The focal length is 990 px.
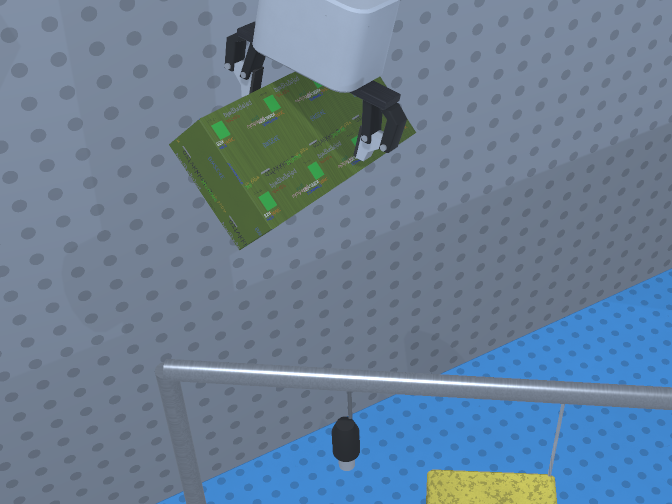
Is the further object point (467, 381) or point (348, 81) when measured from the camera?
point (348, 81)

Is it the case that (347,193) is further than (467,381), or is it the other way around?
(347,193)

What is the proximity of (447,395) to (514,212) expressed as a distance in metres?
0.861

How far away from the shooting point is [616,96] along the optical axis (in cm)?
129.1

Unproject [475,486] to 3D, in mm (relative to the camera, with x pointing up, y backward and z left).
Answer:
(-129, -546, -77)

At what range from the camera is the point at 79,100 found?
91.7 cm

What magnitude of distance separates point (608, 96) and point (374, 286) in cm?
39.2

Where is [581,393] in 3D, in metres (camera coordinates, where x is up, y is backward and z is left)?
(-0.071, -0.494, -0.123)

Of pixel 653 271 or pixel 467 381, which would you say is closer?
pixel 467 381

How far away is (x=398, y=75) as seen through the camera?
108.5 cm

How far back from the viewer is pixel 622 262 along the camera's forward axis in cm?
154.6

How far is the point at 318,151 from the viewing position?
697 mm

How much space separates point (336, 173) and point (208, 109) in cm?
32.9

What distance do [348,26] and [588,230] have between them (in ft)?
2.975

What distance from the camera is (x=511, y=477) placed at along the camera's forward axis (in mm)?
549

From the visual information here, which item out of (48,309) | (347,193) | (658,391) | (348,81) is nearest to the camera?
(658,391)

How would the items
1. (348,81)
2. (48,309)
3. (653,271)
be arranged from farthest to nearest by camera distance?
(653,271), (48,309), (348,81)

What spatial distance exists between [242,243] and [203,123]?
8.4 centimetres

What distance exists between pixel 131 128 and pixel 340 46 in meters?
0.386

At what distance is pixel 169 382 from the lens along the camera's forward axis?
0.519m

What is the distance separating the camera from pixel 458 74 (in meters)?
1.128

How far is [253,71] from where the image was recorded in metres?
0.712

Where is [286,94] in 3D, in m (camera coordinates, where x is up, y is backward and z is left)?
(0.110, -0.697, 0.035)
